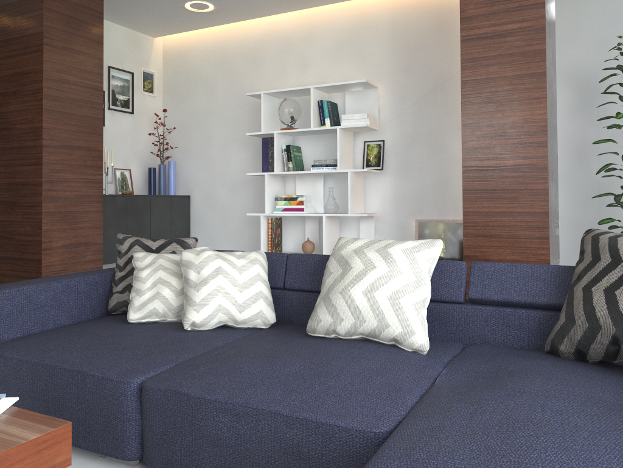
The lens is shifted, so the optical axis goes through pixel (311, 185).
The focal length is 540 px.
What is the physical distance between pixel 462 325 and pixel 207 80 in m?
4.03

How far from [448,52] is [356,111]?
0.89 m

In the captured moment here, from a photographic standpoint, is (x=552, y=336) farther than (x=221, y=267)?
No

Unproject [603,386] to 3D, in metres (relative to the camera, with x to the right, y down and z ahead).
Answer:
(0.82, 0.56, 1.50)

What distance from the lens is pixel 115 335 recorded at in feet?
7.00

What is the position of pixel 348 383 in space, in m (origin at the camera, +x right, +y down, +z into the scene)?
(0.11, 0.58, 1.59)

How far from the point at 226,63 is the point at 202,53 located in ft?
1.07

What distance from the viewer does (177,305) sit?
2.35 m

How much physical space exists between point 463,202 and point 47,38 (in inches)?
126

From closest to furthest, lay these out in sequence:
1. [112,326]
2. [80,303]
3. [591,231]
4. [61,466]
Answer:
[61,466] < [591,231] < [112,326] < [80,303]

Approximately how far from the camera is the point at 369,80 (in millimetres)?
4612

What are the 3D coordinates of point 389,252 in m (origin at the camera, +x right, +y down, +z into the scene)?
(0.31, 0.26, 2.13)

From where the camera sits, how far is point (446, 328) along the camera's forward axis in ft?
6.96

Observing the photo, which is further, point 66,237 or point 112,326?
point 66,237

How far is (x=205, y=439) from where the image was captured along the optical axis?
1.54 m

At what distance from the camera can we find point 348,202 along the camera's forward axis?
434 cm

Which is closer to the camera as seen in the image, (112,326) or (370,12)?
(112,326)

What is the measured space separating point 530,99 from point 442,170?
1.43m

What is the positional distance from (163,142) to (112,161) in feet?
2.63

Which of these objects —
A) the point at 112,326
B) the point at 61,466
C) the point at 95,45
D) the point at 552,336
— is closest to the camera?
the point at 61,466

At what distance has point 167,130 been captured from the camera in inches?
222

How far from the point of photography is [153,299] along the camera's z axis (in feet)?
7.72

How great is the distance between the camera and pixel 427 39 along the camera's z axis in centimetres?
439
